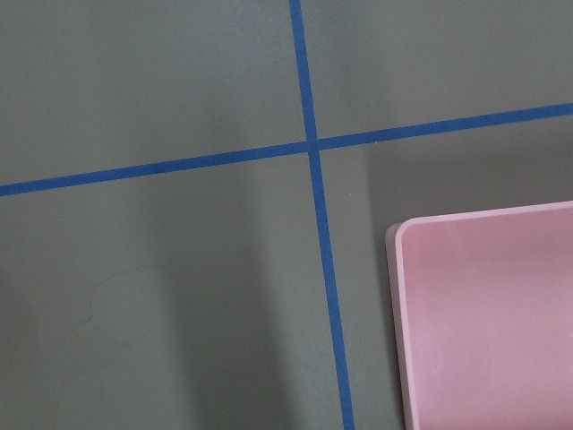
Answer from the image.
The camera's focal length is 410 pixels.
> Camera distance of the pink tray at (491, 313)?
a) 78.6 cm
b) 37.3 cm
b)
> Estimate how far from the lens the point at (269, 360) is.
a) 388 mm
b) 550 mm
a)
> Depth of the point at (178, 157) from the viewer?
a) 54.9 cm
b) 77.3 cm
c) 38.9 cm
c)
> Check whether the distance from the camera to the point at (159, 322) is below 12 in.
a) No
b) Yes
a)
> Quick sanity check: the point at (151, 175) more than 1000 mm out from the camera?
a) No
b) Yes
a)
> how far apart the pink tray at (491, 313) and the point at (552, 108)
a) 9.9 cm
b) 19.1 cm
b)
